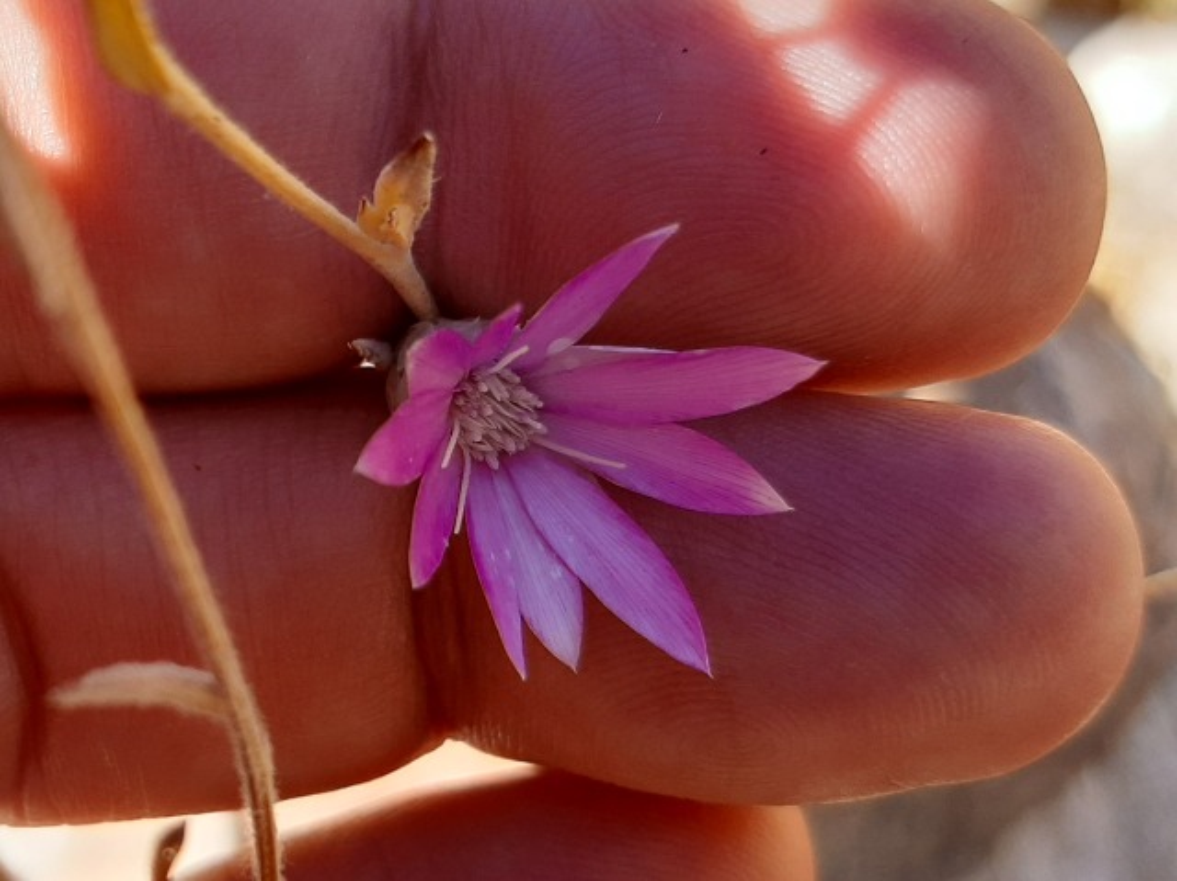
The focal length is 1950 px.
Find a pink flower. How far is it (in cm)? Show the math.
Pixel: (548, 451)
Opposite edges: (361, 473), (817, 366)
Size in pixels = √((817 − 361)² + (473 − 366)²) = 468 px
Physical size ≈ 1.9 cm
Distance = focal length × physical size ÷ size in pixels = 1950 × 1.9 ÷ 468 = 7.9 cm
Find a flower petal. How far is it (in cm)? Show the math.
Pixel: (670, 383)
Opposite edges: (537, 394), (821, 365)
Size in pixels = √((821 − 537)² + (394 − 365)²) = 285 px
Physical size ≈ 1.1 cm
Distance = focal length × physical size ÷ size in pixels = 1950 × 1.1 ÷ 285 = 7.5 cm
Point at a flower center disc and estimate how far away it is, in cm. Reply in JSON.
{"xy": [493, 414], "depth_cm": 8.1}
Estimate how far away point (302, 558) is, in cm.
8.5
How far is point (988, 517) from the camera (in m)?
0.082
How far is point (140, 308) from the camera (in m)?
0.083
